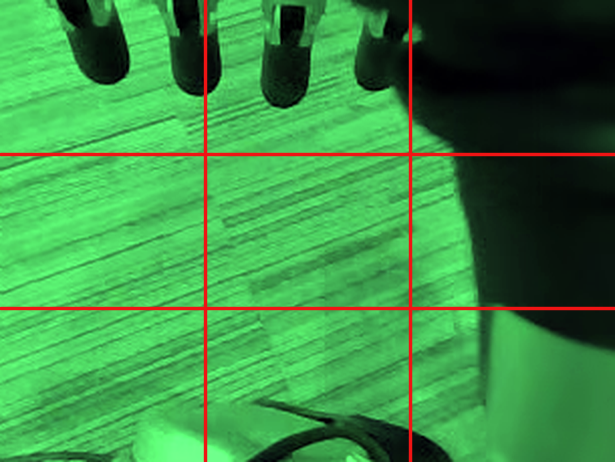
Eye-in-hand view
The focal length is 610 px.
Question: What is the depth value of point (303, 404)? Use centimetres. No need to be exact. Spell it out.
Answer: Fifty-four centimetres

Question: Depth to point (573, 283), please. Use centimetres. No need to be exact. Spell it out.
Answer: Seven centimetres

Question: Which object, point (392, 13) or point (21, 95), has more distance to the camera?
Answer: Point (21, 95)

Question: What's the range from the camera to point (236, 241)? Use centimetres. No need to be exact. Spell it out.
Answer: Fifty-seven centimetres

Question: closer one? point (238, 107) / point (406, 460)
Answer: Point (406, 460)

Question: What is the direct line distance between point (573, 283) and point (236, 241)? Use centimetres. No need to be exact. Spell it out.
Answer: Fifty-one centimetres

